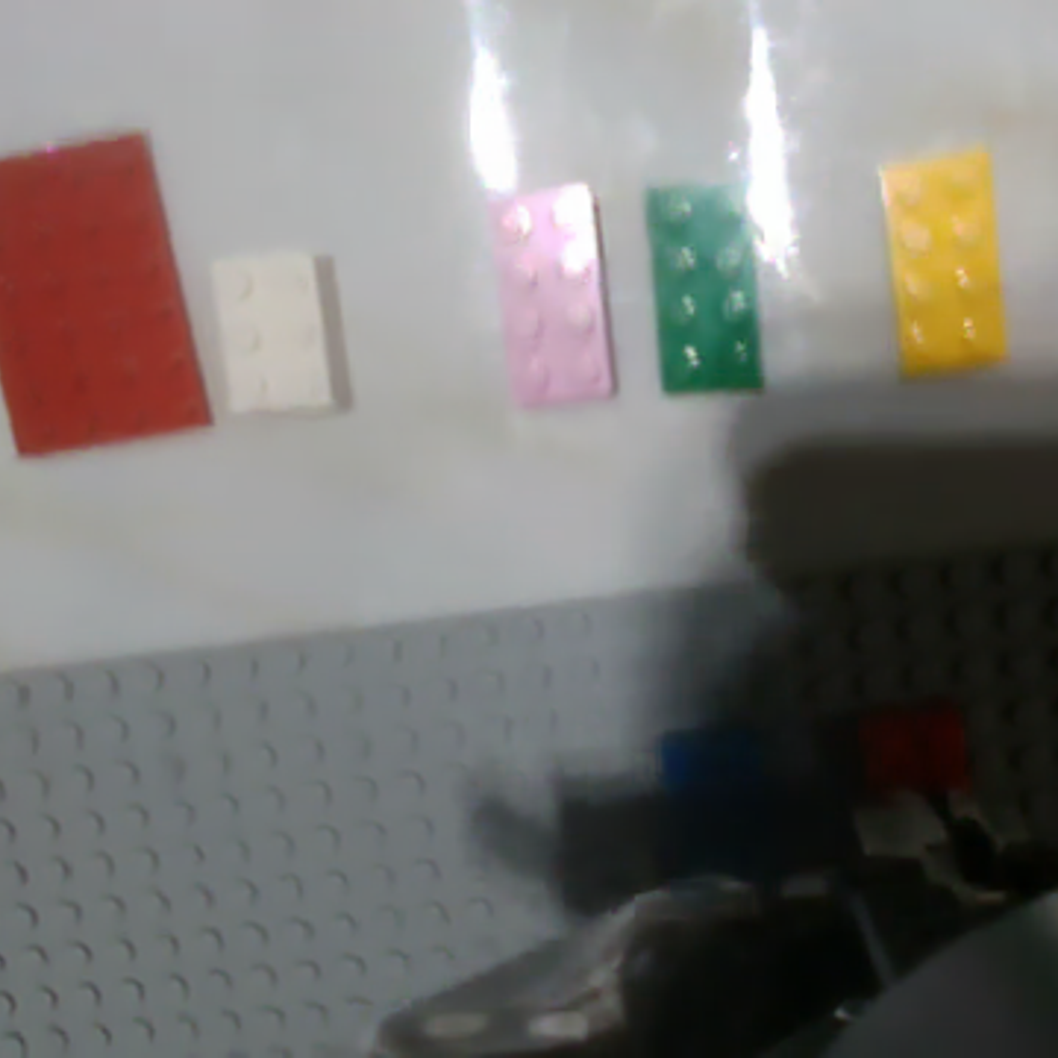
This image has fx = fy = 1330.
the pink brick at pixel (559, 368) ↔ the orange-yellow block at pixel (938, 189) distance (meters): 0.063
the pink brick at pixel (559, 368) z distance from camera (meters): 0.204
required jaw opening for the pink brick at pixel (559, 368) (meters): 0.015
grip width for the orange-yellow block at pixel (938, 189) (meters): 0.016
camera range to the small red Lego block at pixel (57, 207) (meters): 0.208
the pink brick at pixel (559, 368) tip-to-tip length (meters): 0.031
